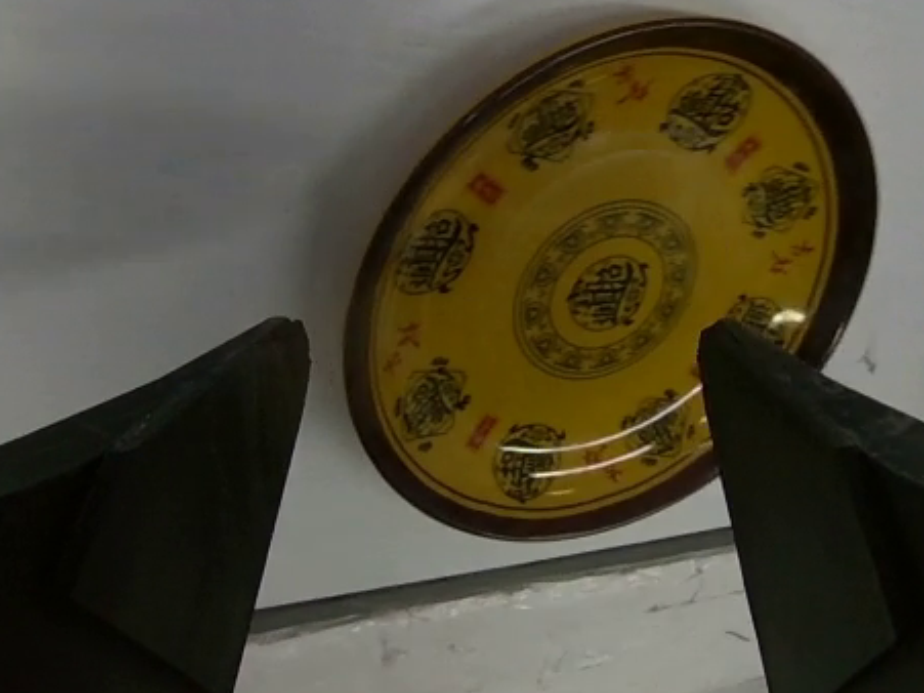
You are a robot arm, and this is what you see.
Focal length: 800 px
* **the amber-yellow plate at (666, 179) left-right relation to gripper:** Right
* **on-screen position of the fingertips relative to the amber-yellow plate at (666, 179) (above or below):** Below
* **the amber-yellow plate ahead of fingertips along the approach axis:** 6 centimeters
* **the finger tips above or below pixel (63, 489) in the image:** Above
